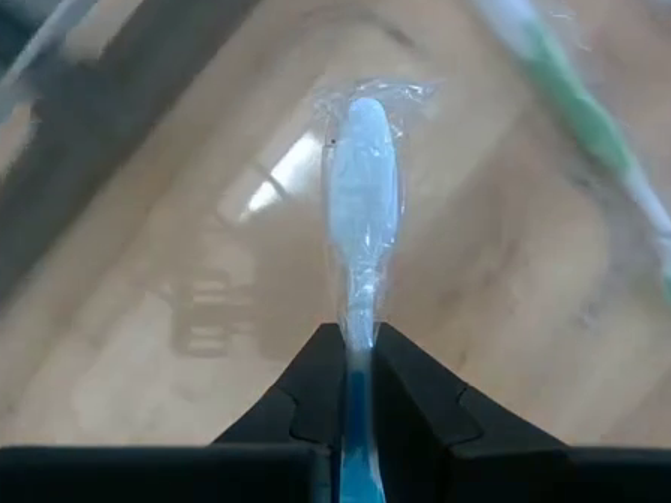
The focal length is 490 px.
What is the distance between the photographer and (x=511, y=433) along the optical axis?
0.061 m

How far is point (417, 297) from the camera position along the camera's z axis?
169 millimetres

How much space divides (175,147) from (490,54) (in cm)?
11.1

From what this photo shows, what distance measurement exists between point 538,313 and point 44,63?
7.33 inches

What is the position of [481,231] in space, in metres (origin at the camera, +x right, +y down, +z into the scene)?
(0.050, -0.007, 0.169)

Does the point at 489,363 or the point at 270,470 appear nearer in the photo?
the point at 270,470

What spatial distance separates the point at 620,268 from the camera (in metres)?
0.172

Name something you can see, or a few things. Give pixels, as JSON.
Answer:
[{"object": "blue toothbrush", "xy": [361, 204]}]

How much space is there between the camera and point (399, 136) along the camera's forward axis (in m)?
0.166

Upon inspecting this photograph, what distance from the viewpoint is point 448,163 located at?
167 millimetres

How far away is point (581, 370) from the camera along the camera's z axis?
17.4 cm

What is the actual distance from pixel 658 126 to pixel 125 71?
0.181 meters

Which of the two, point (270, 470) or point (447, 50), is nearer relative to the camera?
point (270, 470)

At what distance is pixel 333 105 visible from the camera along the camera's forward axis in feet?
0.538

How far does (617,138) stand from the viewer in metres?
0.170

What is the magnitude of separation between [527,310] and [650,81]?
0.090 meters

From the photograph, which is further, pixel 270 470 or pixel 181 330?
pixel 181 330

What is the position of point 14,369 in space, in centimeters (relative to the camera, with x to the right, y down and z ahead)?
(-11.1, 4.1, 16.1)
